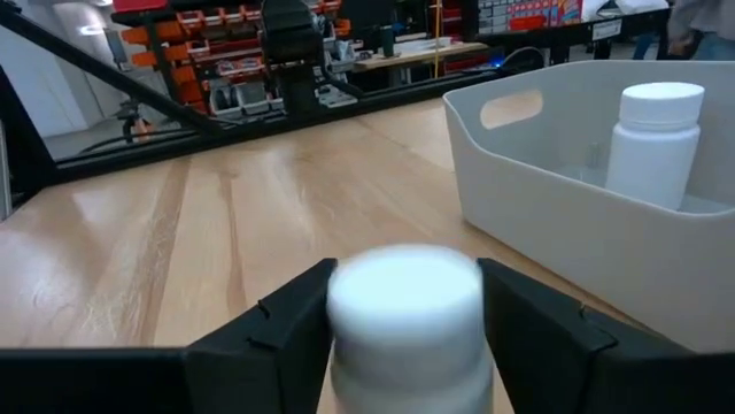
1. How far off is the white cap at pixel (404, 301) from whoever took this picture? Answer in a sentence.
It's 3.1 inches away.
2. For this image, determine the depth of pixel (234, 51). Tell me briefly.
71.5 inches or so.
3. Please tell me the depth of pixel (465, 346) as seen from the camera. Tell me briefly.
3.1 inches.
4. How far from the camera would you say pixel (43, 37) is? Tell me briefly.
Looks like 16.4 inches.
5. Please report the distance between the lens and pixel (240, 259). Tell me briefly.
Estimated at 10.0 inches.
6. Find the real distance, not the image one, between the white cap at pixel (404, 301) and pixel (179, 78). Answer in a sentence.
It comes to 91.3 inches.
